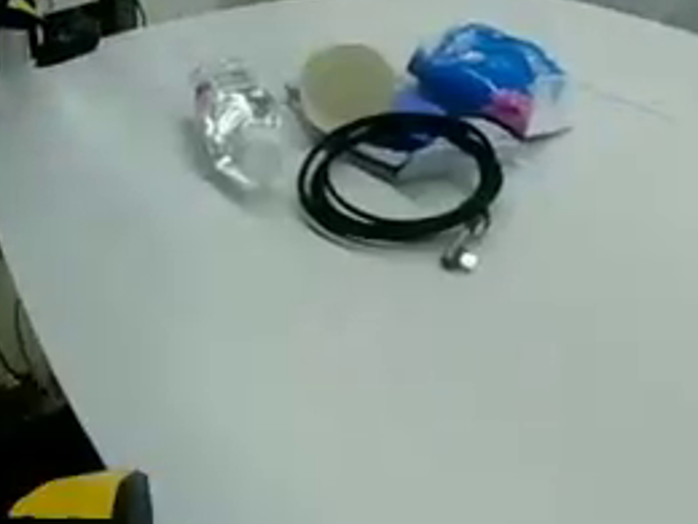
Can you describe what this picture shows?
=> A black coiled cord, a clear crumpled plastic item, a round beige object and a shiny blue packet sit together on a white table.
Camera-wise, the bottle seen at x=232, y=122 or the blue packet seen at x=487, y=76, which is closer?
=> bottle
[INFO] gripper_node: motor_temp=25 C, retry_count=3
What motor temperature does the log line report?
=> The log line reports a motor temperature of 25 C.
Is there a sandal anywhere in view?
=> No, there isn't one.
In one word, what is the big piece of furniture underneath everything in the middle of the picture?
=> Table
